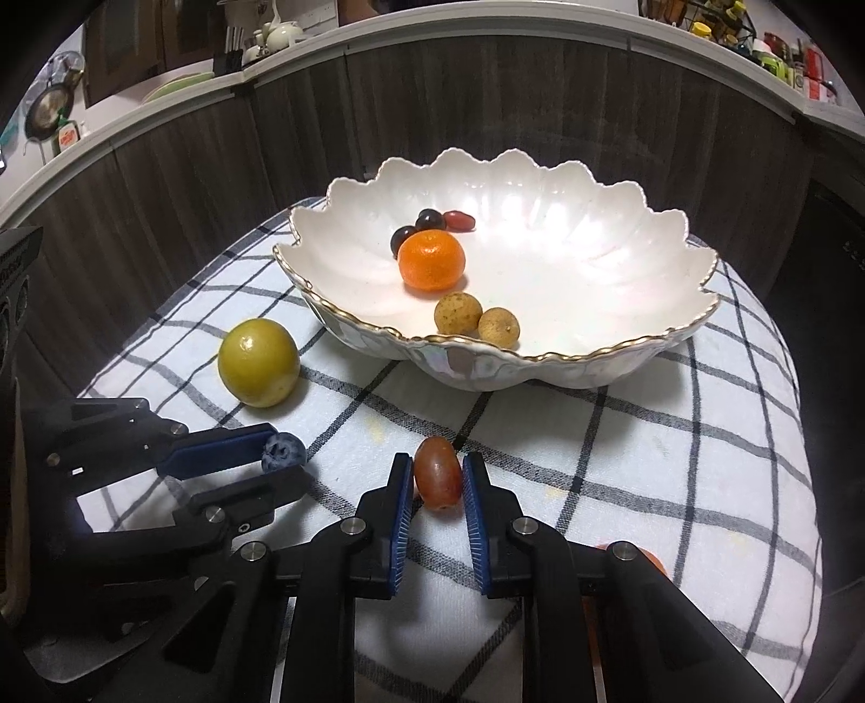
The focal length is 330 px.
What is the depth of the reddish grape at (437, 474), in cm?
12.3
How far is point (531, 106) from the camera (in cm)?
45.9
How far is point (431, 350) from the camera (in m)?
0.108
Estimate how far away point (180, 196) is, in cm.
57.8
